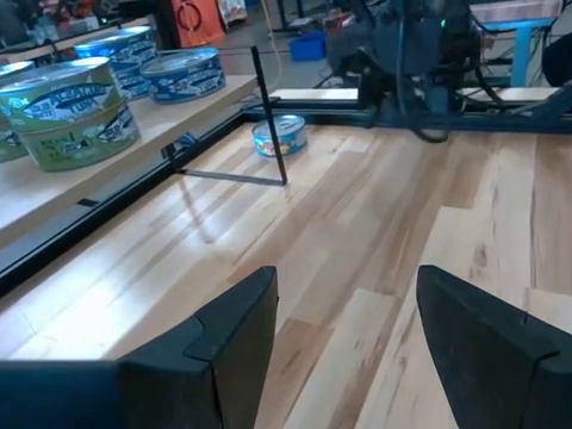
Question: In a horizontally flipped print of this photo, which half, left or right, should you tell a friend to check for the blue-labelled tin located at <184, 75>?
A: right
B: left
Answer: A

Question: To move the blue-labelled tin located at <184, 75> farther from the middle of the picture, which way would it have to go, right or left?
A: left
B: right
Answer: A

